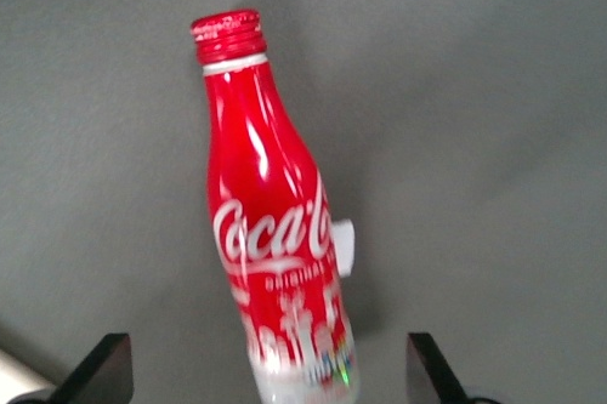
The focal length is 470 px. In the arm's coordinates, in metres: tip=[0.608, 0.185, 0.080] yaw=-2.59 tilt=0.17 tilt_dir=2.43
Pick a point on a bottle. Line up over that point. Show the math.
Bottle: at (270, 228)
Where the gripper would land: (264, 293)
Error right in the image ~ 0.003 m
Error up in the image ~ 0.028 m
Image right, in the arm's axes = (cos(yaw), sin(yaw)) = (cos(-2.59), sin(-2.59)) = (-0.852, -0.524)
Image up, in the arm's axes = (-sin(yaw), cos(yaw)) = (0.524, -0.852)
Move = error right * image right + error up * image up = 0.003 * (-0.852, -0.524) + 0.028 * (0.524, -0.852) = (0.012, -0.025) m
Goal = tip + move = (0.608, 0.185) + (0.012, -0.025) = (0.620, 0.160) m
Distance to move = sqrt(0.012**2 + (-0.025)**2) = 0.028 m
Already lined up (within 0.02 m)? 0.028 >= 0.02, so no
